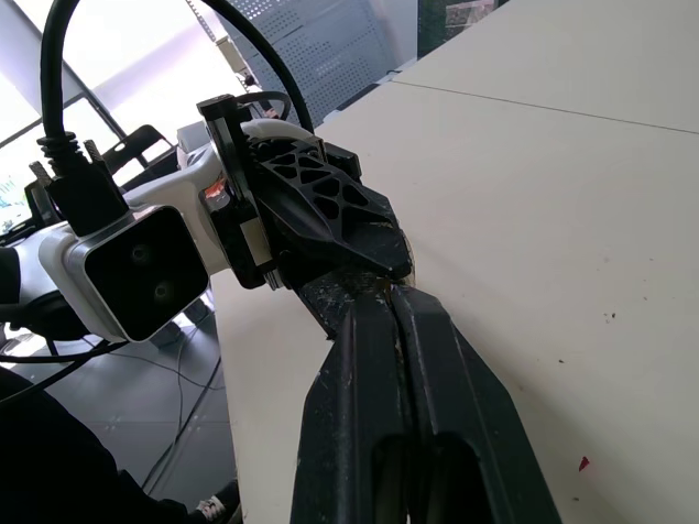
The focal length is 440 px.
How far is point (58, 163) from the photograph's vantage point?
5.24 inches

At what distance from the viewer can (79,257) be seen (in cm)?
13.5

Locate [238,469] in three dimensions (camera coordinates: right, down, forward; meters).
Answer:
(-0.068, 0.127, 0.262)

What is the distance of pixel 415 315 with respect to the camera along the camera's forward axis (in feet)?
0.246

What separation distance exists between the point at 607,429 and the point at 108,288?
201 millimetres

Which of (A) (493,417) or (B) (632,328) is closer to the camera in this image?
(A) (493,417)

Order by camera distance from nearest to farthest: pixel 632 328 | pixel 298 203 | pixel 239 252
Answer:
pixel 298 203
pixel 239 252
pixel 632 328

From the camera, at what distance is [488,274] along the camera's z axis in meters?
0.283

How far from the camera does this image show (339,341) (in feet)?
0.241

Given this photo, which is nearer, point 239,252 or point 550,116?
point 239,252

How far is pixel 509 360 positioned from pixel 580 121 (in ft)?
0.803

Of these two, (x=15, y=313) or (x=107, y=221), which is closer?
(x=107, y=221)

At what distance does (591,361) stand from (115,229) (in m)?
0.213

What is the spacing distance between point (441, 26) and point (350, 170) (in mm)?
1015

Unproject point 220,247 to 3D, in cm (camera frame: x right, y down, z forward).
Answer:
(-5.2, -0.6, 17.4)

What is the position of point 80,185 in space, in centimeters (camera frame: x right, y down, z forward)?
(-8.7, -2.5, 13.8)

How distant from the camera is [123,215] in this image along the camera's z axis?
0.150 meters

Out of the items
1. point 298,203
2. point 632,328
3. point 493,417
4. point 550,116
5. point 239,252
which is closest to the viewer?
point 493,417

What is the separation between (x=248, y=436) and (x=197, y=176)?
0.602 feet

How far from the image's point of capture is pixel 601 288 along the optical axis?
0.234 m

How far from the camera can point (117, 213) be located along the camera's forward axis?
5.81 inches

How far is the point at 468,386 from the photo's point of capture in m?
0.063

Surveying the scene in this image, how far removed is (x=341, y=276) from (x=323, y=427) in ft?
0.322
